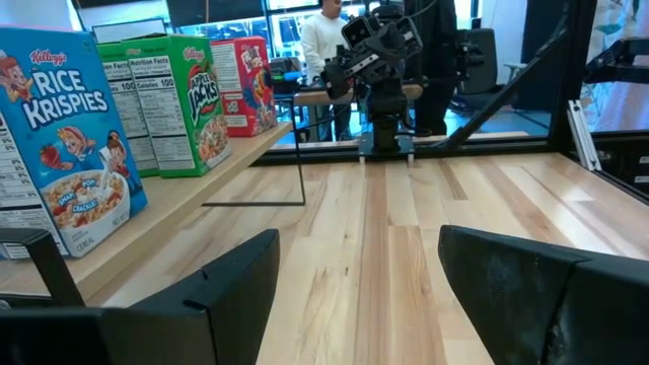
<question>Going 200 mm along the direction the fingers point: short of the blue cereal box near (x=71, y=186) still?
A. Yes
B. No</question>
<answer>B</answer>
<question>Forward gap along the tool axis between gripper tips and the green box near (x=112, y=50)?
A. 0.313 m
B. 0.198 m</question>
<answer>B</answer>
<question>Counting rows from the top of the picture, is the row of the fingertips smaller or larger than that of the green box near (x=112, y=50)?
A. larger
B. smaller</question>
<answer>A</answer>
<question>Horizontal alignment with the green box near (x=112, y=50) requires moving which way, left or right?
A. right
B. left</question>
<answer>B</answer>
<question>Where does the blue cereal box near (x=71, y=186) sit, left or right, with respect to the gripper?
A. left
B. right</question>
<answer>A</answer>
